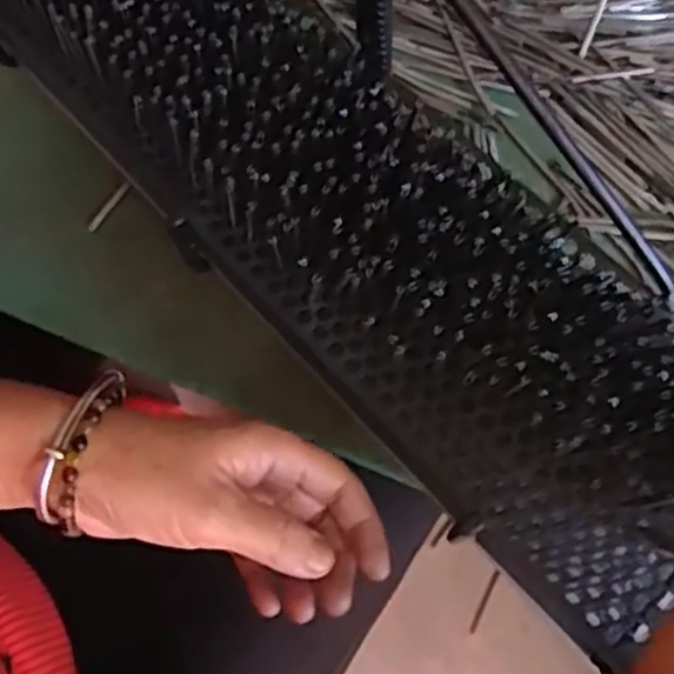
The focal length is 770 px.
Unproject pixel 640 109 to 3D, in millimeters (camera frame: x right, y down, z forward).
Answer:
(205, -155, 495)

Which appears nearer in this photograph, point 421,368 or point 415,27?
point 421,368

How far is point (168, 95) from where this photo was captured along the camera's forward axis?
1.240ft

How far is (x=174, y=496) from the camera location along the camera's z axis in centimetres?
31.2

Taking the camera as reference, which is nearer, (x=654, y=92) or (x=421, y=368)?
(x=421, y=368)

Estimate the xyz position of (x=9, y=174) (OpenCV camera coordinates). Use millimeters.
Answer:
(-223, -115, 522)

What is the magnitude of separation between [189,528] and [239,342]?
170 millimetres

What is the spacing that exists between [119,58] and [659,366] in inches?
12.08

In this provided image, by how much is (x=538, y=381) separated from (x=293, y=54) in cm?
20.5

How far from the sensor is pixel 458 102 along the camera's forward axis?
509mm

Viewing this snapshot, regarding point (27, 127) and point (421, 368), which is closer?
point (421, 368)

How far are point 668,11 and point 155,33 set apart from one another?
355 millimetres

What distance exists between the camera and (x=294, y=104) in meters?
0.376

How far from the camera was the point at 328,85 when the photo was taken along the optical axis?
379 millimetres

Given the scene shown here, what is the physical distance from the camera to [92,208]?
1.649 feet

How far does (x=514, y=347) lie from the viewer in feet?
1.121

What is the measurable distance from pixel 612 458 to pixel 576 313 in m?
0.063

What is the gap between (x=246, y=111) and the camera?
37.8 centimetres

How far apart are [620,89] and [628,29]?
47 millimetres

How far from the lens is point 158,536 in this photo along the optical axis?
0.319 metres

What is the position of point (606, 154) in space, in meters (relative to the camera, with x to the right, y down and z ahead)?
(0.179, -0.123, 0.489)
